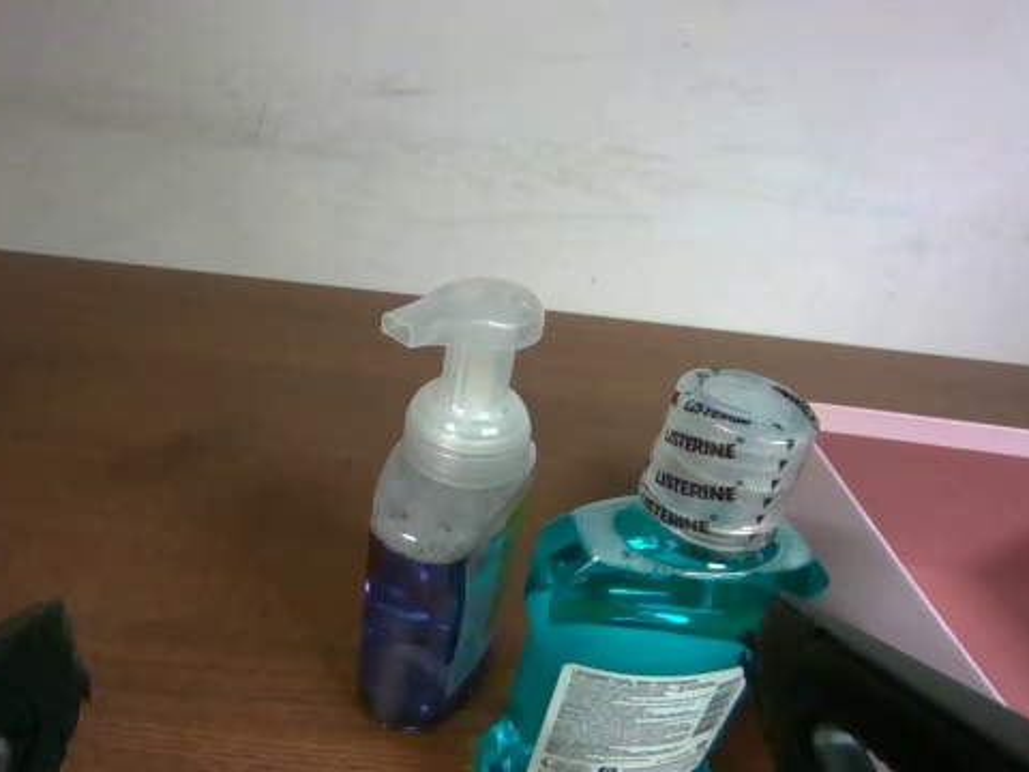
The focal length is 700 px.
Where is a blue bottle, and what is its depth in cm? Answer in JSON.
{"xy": [459, 462], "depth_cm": 21.4}
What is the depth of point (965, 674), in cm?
20.0
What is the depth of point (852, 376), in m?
0.57
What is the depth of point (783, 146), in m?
0.55
